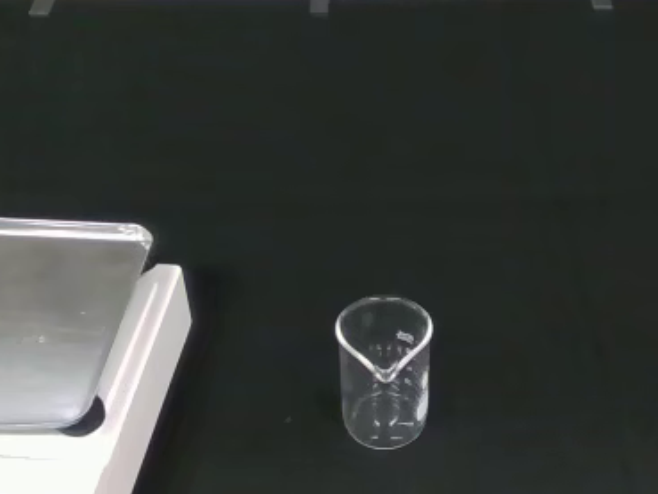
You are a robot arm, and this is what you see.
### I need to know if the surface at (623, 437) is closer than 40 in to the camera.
Yes.

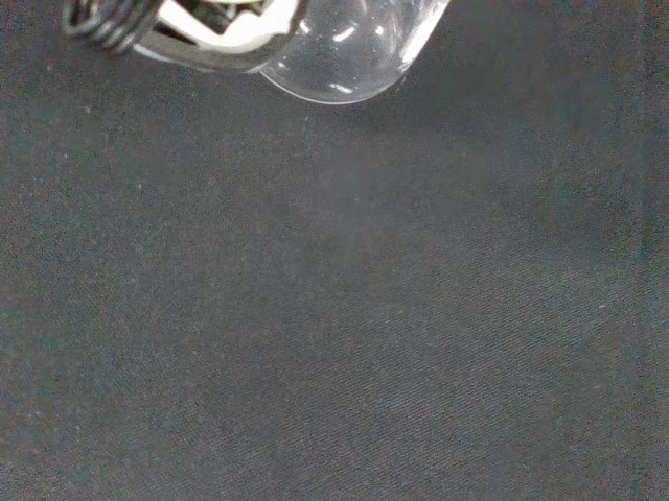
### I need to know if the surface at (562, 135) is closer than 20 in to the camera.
Yes.

